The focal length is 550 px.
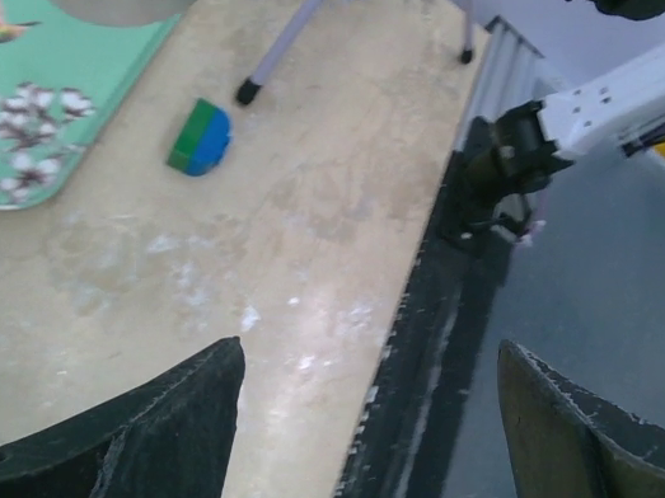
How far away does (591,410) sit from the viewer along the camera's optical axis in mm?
88

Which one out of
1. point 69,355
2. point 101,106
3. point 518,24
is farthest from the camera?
point 518,24

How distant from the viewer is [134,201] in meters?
0.51

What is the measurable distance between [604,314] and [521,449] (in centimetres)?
69.7

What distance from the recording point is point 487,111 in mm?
739

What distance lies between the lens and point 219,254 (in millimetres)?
523

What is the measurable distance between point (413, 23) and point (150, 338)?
528 millimetres

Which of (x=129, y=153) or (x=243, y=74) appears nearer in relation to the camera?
(x=129, y=153)

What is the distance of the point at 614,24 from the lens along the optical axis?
2.420 ft

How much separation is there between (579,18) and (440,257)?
17.02 inches

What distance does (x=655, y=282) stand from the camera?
2.601ft

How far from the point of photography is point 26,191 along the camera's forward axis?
46.8cm

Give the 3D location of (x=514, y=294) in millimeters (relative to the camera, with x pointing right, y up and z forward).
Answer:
(227, -56, 659)

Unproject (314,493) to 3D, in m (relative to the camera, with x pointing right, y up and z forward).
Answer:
(-0.015, -0.221, 0.493)

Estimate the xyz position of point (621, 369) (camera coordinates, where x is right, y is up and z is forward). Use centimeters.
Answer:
(39.5, -16.5, 70.1)

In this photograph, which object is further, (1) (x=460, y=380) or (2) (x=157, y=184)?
(1) (x=460, y=380)

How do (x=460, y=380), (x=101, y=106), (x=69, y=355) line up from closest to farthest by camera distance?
1. (x=69, y=355)
2. (x=101, y=106)
3. (x=460, y=380)

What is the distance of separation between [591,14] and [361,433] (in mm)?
652

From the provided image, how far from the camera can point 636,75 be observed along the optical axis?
48.7cm

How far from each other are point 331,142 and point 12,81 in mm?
294

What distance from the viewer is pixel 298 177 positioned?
585 mm

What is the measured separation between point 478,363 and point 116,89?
460 millimetres

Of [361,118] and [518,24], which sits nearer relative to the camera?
[361,118]
